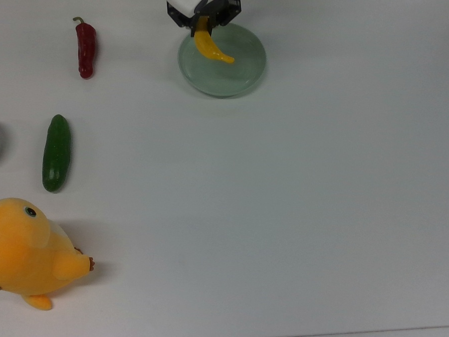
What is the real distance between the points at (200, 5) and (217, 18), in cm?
16.2
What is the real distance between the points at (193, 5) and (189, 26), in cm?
17.7
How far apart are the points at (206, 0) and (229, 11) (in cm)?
13.2
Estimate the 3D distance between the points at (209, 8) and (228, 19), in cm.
9.1
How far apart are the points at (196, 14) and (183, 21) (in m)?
0.047
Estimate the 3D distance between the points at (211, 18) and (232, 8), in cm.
4.1
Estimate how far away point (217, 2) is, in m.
0.742
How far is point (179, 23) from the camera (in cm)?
83.7
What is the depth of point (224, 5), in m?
0.793
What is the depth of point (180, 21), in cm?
83.2
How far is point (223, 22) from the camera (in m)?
0.844
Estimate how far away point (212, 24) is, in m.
0.848
